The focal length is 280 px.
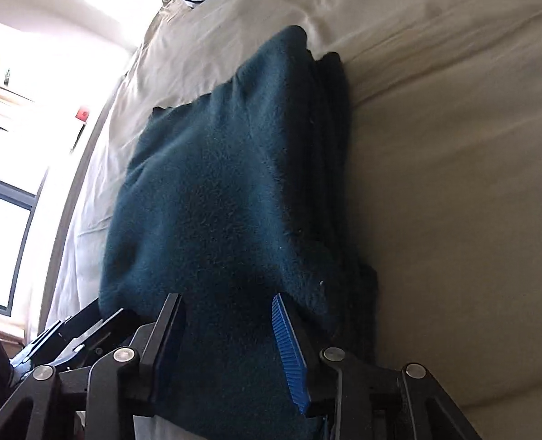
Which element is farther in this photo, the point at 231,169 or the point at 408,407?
the point at 231,169

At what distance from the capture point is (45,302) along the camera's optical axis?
0.888 meters

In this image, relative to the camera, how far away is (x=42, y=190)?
180.3 centimetres

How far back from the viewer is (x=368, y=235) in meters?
0.131

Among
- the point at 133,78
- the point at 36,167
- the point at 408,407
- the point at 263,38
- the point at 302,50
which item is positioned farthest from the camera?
the point at 36,167

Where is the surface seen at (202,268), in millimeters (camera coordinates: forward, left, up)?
(142, 36, -25)

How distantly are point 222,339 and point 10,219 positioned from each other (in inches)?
108.13

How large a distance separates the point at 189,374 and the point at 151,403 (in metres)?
0.083

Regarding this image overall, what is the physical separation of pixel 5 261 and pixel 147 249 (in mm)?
2516

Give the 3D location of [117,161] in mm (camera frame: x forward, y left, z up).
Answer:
(443, 272, 110)

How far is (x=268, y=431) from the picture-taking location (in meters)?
0.095

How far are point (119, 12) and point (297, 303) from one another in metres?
2.398

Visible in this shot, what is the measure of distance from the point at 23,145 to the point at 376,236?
299.6 cm

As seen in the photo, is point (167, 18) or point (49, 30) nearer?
point (167, 18)

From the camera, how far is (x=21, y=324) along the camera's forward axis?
4.220 feet

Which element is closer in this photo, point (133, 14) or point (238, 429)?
point (238, 429)

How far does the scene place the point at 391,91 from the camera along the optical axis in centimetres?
14.7

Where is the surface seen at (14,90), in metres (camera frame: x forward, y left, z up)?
(1.538, 2.267, 1.252)

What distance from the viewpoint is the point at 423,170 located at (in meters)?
0.123

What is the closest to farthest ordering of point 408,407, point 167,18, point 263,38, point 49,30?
point 408,407, point 263,38, point 167,18, point 49,30

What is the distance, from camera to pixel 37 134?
190.4cm

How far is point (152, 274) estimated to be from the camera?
0.166 m

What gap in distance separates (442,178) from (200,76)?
33.1 centimetres
